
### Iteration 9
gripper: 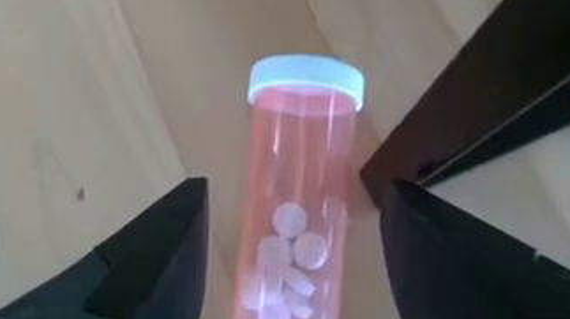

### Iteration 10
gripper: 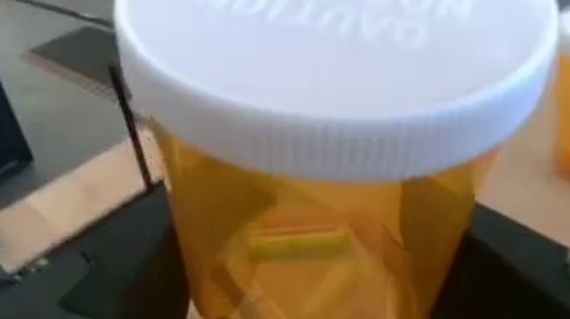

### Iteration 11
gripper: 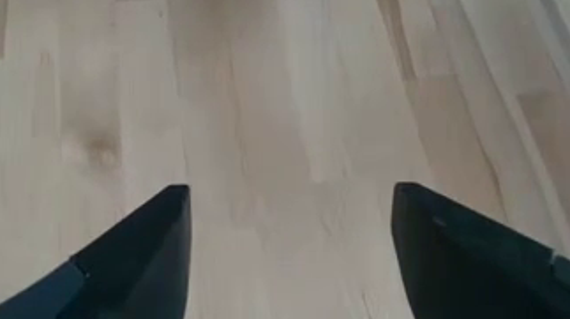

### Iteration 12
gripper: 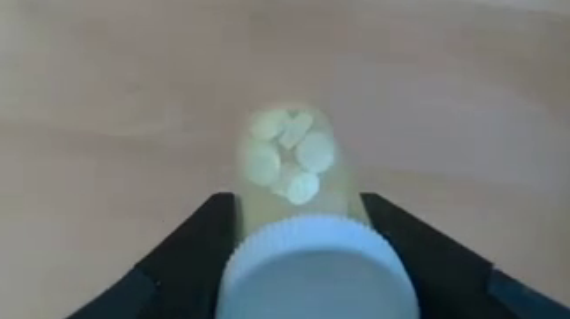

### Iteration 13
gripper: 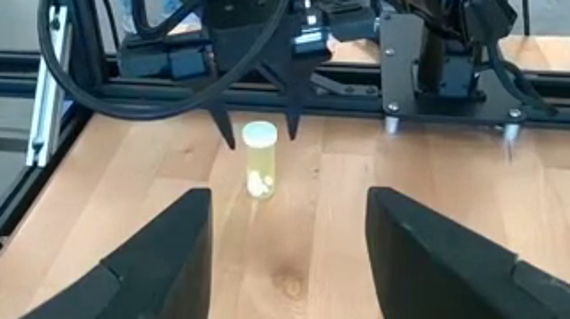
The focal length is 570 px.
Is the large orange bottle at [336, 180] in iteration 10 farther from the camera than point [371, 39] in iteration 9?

Nope

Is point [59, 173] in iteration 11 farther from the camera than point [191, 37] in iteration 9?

Yep

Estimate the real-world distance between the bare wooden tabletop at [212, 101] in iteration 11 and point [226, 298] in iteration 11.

6.1 inches

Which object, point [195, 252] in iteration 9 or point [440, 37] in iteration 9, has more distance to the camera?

Point [440, 37] in iteration 9

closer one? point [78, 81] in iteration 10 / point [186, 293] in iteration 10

Point [186, 293] in iteration 10

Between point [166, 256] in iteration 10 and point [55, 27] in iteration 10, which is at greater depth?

Point [55, 27] in iteration 10

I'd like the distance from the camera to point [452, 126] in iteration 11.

18.8 inches

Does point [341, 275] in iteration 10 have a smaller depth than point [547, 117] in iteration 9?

Yep

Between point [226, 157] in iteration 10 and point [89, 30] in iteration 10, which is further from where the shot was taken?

Point [89, 30] in iteration 10

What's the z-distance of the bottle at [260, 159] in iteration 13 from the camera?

17.9 inches

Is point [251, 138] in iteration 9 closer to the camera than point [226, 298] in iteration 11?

Yep

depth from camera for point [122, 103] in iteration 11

17.7 inches

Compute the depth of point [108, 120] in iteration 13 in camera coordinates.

22.2 inches

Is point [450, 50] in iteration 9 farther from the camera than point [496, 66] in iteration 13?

Nope

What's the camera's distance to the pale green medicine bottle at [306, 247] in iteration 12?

2.9 inches

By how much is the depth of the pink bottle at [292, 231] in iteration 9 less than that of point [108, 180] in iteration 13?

14.5 inches

